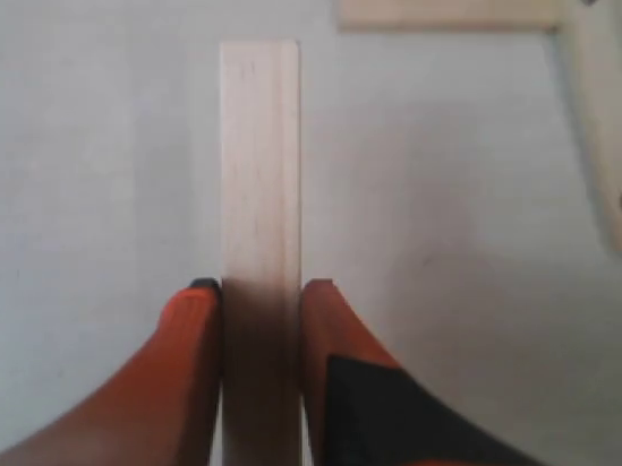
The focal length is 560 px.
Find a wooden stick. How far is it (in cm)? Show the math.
Pixel: (261, 71)
Endpoints: (223, 255), (299, 255)
Span in pixels = 299 − 223 = 76 px
Physical span ≈ 1.5 cm
Depth = focal length × physical span ÷ span in pixels = 560 × 1.5 ÷ 76 = 11.1 cm
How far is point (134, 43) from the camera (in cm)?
19.9
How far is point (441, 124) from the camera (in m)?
0.206
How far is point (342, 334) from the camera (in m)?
0.091
